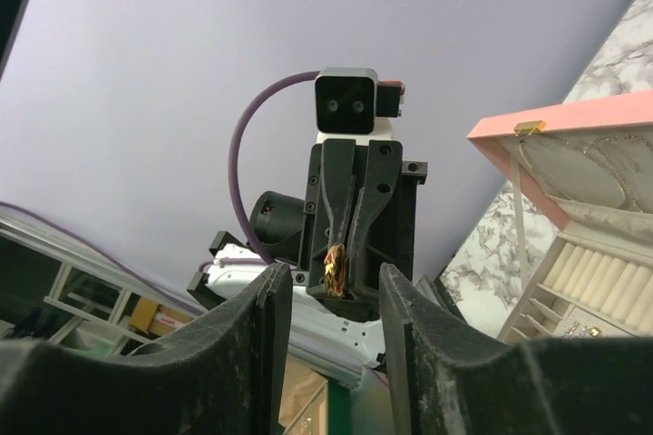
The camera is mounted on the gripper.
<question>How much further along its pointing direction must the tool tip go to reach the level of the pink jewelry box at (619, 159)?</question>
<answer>14.2 centimetres</answer>
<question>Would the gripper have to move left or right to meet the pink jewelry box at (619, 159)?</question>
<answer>Right</answer>
